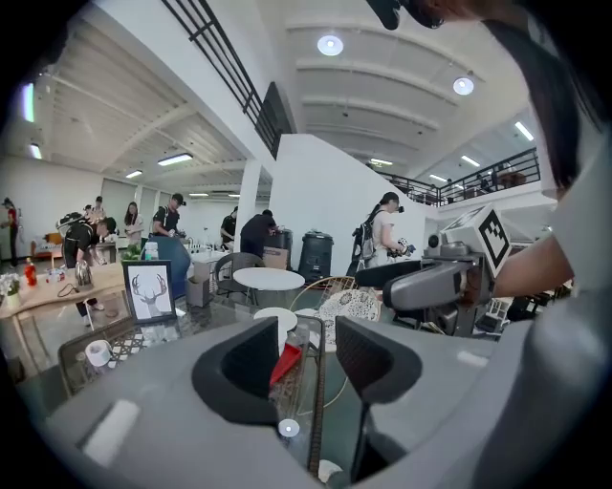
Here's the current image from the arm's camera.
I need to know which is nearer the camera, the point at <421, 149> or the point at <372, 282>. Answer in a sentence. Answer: Looking at the point at <421, 149> and the point at <372, 282>, the camera sits closer to the point at <372, 282>.
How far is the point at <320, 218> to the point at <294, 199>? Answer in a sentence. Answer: The point at <294, 199> lies at a distance from the point at <320, 218> of about 2.4 ft.
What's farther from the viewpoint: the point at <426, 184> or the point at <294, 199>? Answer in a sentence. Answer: From the camera's viewpoint, the farther of the point at <426, 184> and the point at <294, 199> is the point at <426, 184>.
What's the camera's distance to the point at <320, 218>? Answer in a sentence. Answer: Along the camera's viewing axis, the point at <320, 218> is 10.1 ft out.
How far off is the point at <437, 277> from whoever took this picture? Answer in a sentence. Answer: Measured from the camera, the point at <437, 277> is 0.3 ft away.
